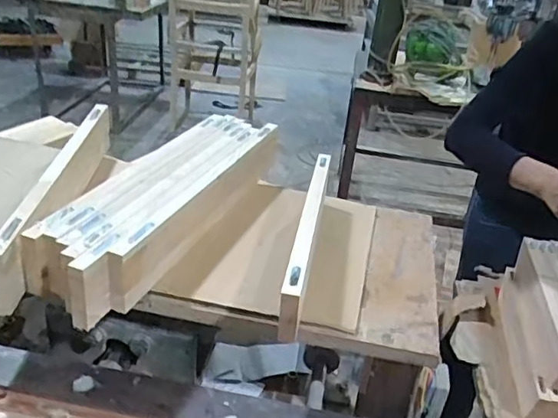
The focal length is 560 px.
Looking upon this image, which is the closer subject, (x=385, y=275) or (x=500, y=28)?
(x=385, y=275)

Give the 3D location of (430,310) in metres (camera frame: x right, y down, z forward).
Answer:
(0.185, 0.124, 0.674)

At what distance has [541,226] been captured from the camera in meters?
1.218

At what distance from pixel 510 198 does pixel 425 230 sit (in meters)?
0.419

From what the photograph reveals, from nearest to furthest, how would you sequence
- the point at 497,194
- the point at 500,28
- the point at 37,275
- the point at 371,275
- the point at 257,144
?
the point at 37,275, the point at 371,275, the point at 257,144, the point at 497,194, the point at 500,28

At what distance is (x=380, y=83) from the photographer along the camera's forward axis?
7.797 feet

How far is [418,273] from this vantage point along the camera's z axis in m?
0.750

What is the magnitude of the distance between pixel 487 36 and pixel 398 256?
1.858m

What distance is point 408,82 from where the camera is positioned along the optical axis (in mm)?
2258

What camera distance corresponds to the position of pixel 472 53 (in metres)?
2.289

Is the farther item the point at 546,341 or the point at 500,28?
the point at 500,28

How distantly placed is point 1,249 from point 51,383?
15.7 cm

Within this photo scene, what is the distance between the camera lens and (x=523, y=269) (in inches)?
43.36

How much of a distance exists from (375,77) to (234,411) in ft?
6.475

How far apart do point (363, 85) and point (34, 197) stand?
189.1cm

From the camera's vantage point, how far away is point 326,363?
29.01 inches

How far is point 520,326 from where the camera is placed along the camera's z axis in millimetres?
1011

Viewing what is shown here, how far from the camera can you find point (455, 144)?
41.40 inches

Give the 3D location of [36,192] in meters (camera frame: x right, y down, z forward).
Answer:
(-0.292, -0.020, 0.678)

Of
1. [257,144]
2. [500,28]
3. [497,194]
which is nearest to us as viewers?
[257,144]

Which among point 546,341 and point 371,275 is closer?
point 371,275

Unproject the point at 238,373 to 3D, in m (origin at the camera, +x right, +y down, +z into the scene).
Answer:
(-0.058, 0.239, 0.811)

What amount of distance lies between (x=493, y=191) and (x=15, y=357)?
37.80 inches
